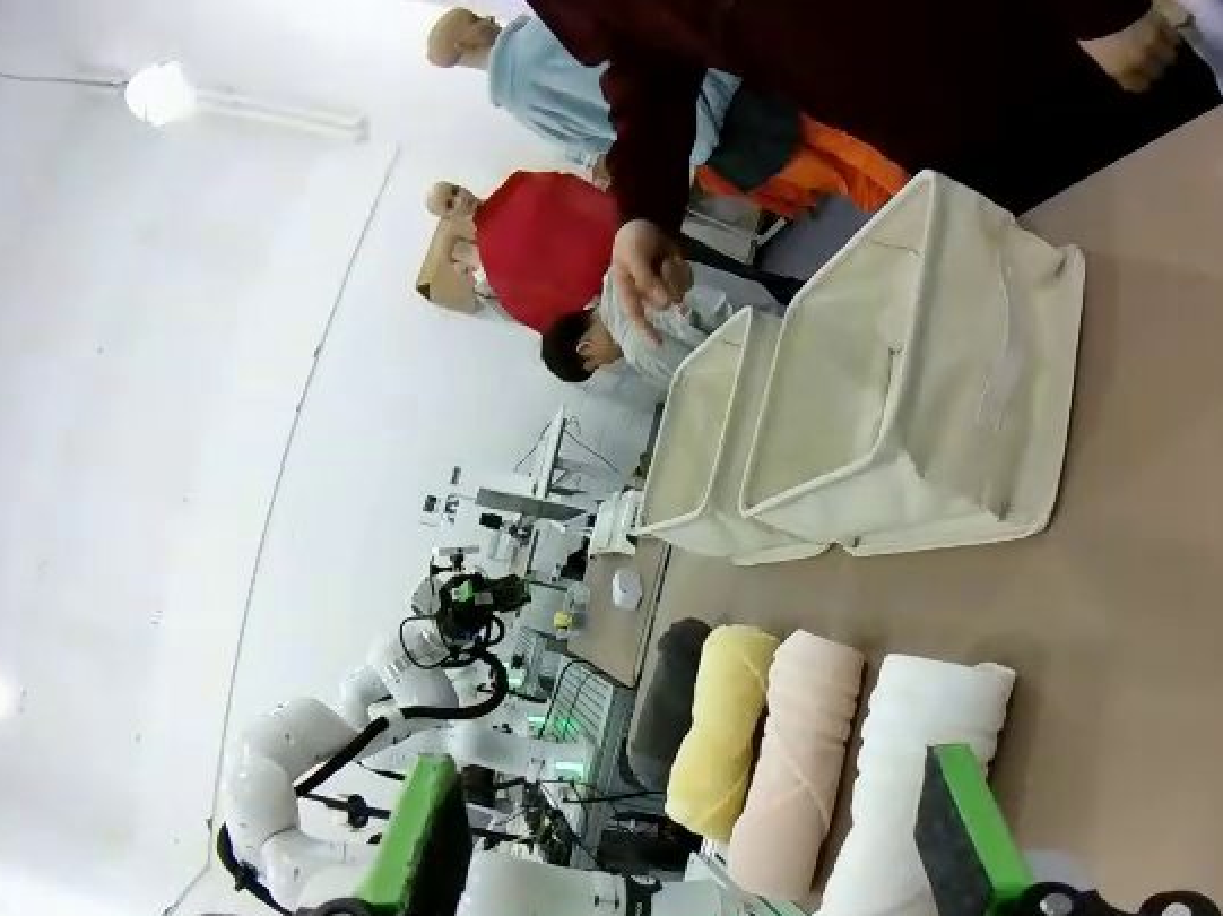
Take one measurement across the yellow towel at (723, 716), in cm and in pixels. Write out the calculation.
Actual span ≈ 21.3 cm
Edge pixels: (697, 832), (743, 627)
Span in the image = sqrt((743 - 697)^2 + (832 - 627)^2) = 210 px
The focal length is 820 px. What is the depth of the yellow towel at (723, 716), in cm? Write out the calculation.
Distance from the camera = focal length * actual span / span in the image = 820 * 21.3 / 210 = 83.2 cm
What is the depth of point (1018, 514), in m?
0.506
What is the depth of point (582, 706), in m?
2.474
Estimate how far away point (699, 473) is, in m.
1.027
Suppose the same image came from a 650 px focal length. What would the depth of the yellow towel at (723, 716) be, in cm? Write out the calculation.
Distance from the camera = focal length * actual span / span in the image = 650 * 21.3 / 210 = 65.9 cm
